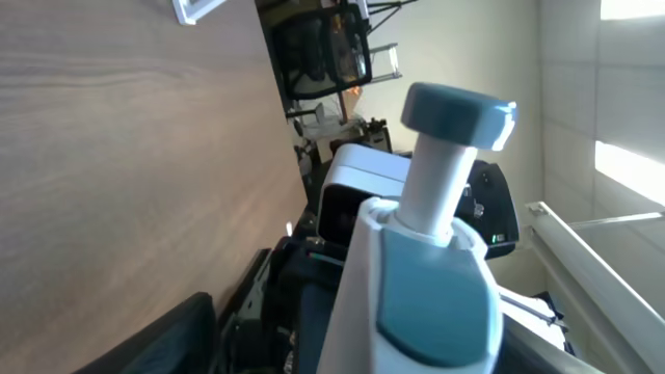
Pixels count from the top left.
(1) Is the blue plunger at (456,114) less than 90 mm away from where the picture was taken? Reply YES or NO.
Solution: YES.
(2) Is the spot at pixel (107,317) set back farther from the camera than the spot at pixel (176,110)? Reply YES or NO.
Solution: NO.
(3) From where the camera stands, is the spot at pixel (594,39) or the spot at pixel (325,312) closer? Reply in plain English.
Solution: The spot at pixel (325,312) is the nearer one.
